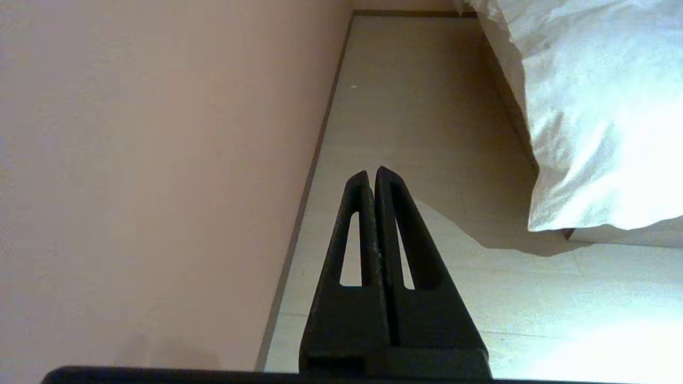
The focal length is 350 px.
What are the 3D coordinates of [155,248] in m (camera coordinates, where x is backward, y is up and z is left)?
(-0.419, -0.063, 0.226)

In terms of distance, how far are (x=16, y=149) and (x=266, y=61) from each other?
1.889 feet

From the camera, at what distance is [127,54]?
35.0cm

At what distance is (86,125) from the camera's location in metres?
0.307

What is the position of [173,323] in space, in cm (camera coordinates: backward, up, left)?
(-47.1, -17.3, 22.9)

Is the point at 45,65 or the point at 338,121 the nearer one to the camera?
the point at 45,65

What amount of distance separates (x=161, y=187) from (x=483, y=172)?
3.949 feet

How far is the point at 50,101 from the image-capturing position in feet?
0.892

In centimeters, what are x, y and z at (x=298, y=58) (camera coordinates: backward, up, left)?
(-103.1, 41.0, 12.9)

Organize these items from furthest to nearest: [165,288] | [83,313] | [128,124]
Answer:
1. [165,288]
2. [128,124]
3. [83,313]

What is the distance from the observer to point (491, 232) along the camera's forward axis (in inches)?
44.60

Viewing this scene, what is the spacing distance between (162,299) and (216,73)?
0.340 metres

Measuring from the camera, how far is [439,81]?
73.19 inches

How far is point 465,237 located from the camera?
1.120m

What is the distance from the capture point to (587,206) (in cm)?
82.1

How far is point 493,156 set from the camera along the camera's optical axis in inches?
55.69

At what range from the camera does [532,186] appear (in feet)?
4.203

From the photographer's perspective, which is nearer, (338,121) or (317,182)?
(317,182)

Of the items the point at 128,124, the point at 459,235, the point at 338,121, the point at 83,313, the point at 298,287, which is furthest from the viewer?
the point at 338,121

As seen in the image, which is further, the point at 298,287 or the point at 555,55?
the point at 298,287

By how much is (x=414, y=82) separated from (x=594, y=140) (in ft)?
3.998

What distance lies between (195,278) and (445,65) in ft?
6.256

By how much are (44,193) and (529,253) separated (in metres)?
1.156
